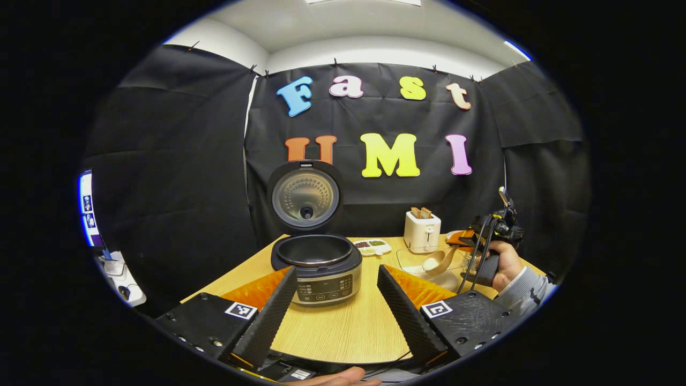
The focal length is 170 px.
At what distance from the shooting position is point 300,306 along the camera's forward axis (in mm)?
324

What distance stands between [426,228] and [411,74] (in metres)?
1.144

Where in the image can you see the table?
(343,327)

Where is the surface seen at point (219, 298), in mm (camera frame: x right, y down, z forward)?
(-71, 68, 62)

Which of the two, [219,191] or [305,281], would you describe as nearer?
[305,281]

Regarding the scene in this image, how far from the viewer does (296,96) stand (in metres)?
0.922

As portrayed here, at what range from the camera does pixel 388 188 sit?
904mm

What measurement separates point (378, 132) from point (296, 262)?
87.7cm

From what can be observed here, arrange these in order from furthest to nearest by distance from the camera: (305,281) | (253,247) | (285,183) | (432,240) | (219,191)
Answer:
(253,247)
(219,191)
(432,240)
(285,183)
(305,281)

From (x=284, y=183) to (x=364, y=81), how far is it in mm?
966

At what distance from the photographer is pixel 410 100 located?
86.2cm

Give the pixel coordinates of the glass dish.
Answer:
[429,267]

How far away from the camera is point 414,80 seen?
0.838 meters

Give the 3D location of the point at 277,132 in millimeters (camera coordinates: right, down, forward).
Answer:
(-399, -447, 952)

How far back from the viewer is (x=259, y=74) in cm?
88.9

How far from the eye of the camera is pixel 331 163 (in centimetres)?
94.3

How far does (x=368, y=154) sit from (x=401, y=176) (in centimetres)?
22.3

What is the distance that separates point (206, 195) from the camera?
28.05 inches

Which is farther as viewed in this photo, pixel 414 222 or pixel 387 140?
pixel 387 140

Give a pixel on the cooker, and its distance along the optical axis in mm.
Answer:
(317,266), 317 mm
